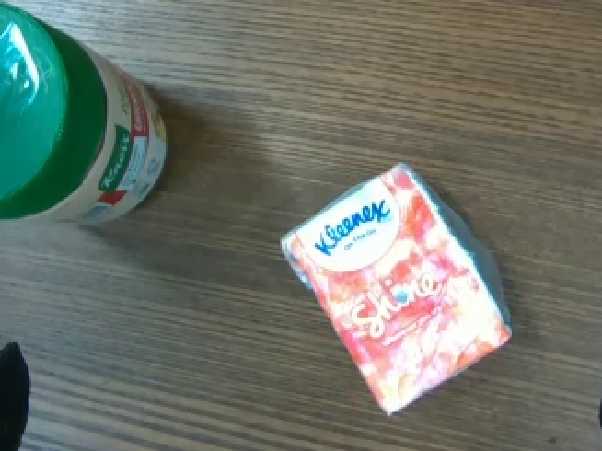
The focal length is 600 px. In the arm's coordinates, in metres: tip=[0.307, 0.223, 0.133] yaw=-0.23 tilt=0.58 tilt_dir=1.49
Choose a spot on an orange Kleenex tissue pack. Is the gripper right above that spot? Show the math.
Orange Kleenex tissue pack: pixel (387, 256)
Going straight down, the gripper lands at: (348, 310)
Offset right in the picture ≈ 0.014 m
Offset up in the picture ≈ 0.019 m
Picture right, in the arm's axes = (cos(yaw), sin(yaw)) = (cos(-0.23), sin(-0.23)) = (0.974, -0.228)
Picture up, in the arm's axes = (-sin(yaw), cos(yaw)) = (0.228, 0.974)
Move = offset right × picture right + offset up × picture up = 0.014 × (0.974, -0.228) + 0.019 × (0.228, 0.974) = (0.018, 0.015) m
Target = tip + move = (0.307, 0.223) + (0.018, 0.015) = (0.325, 0.238) m
Distance to move = √(0.018² + 0.015²) = 0.023 m
Lined up (within 0.02 m)? 0.023 ≥ 0.02, so no
